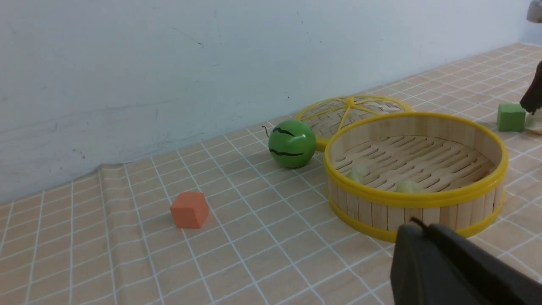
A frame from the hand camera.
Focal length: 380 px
Input: Is it untrue that the orange cube at pixel x=189, y=209 is not left of the green cube at pixel x=510, y=113?
Output: Yes
Input: Is the green cube at pixel x=510, y=113's pixel column index in the image higher than the orange cube at pixel x=189, y=209's?
Output: Yes
